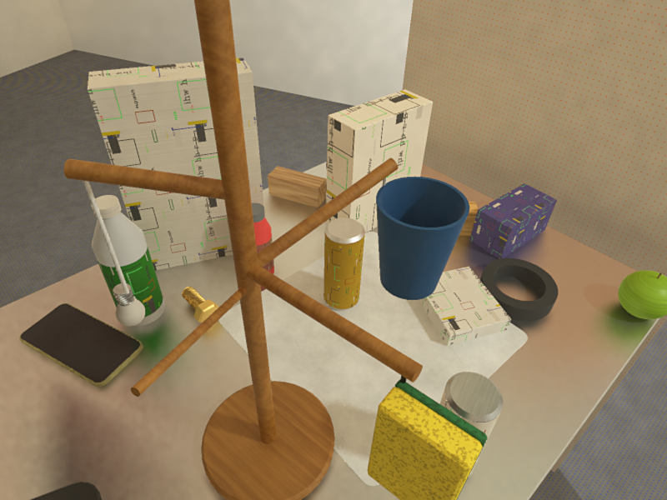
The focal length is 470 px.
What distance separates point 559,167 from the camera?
889mm

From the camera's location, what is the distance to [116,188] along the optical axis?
7.373 feet

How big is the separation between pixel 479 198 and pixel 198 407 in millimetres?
638

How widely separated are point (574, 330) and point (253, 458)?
0.473 meters

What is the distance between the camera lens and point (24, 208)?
2109mm

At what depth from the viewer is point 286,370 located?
60.7 cm

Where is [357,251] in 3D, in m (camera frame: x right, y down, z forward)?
(0.031, 0.002, 0.617)

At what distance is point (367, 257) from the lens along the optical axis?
77.6cm

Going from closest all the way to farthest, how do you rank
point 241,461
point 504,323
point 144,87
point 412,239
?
point 412,239 → point 241,461 → point 144,87 → point 504,323

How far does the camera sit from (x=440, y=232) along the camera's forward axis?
34.6 cm

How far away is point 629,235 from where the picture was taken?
84.8cm

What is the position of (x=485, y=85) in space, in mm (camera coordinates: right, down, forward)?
(300, -325, 928)

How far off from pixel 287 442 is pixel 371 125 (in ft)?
1.451

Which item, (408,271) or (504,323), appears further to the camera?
(504,323)

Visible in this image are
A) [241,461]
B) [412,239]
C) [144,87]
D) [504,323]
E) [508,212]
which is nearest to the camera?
[412,239]

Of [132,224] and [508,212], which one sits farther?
[508,212]

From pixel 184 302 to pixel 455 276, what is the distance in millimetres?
406

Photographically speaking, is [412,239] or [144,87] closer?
[412,239]

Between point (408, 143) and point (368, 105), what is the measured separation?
0.303ft

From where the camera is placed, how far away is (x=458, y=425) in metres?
0.275

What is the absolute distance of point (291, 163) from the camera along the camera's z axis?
246.3 cm

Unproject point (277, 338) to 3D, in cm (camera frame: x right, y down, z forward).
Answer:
(-7.7, 12.2, 64.5)

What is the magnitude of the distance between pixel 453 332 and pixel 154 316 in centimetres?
41.2
